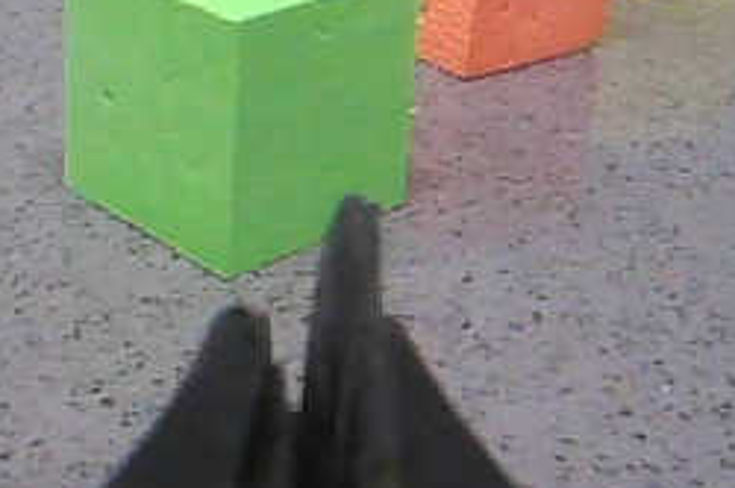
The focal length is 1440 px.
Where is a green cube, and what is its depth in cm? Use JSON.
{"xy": [239, 48], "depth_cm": 30.0}
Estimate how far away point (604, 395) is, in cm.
28.7
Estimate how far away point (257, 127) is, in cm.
31.1
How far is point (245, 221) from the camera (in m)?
0.32
